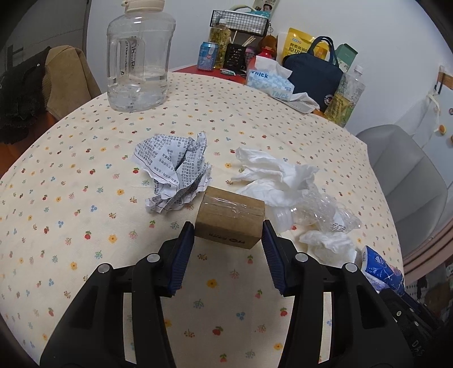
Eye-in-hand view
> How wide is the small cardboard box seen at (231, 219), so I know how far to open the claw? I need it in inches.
1.8 in.
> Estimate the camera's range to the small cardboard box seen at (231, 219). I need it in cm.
11.4 cm.
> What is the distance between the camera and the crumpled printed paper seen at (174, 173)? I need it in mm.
128 mm.
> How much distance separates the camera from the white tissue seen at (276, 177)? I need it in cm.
15.8 cm.
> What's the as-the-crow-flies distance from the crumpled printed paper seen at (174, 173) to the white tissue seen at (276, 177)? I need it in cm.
9.1 cm.
